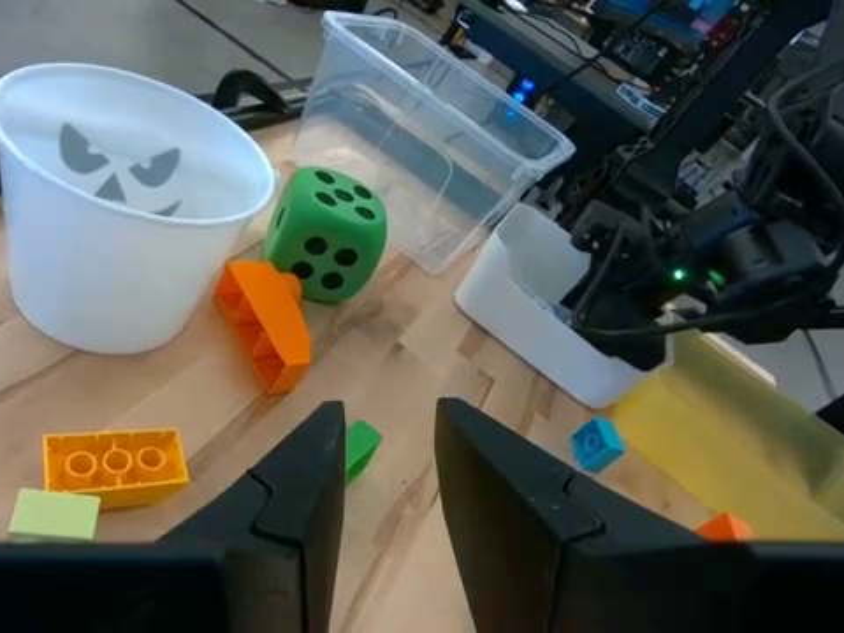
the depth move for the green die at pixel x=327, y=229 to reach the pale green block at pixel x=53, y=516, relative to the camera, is closer
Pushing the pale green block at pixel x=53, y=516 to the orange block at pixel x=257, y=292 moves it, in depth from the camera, farther
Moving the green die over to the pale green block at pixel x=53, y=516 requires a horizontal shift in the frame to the left.
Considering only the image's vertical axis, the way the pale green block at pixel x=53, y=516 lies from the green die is down.
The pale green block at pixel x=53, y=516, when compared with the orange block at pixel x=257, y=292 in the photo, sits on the left.
